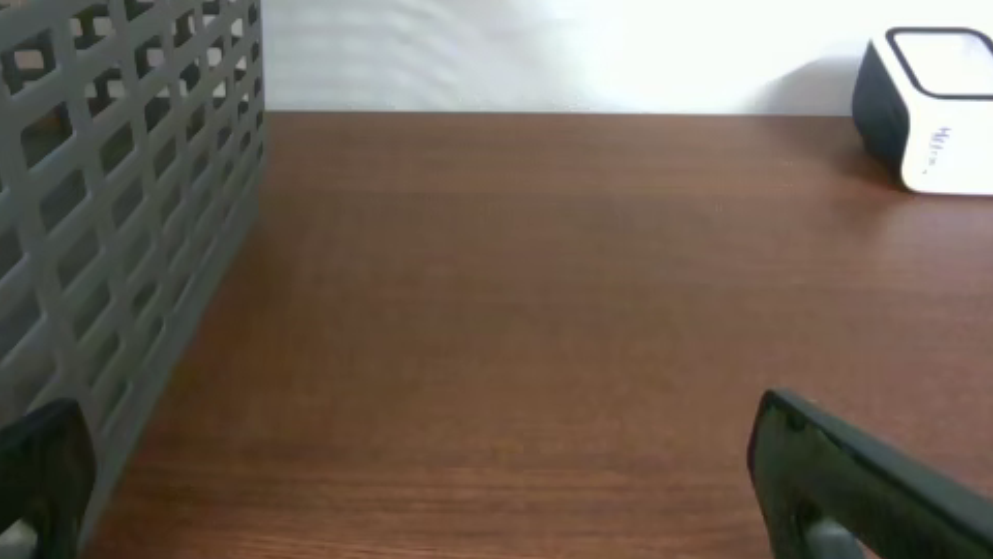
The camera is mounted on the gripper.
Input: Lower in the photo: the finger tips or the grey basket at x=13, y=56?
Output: the finger tips
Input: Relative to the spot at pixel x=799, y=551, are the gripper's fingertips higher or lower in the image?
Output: higher
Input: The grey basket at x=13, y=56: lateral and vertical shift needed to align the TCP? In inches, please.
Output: left 4.5 in, then up 1.0 in
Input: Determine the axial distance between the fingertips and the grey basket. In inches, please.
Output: 4.5 in
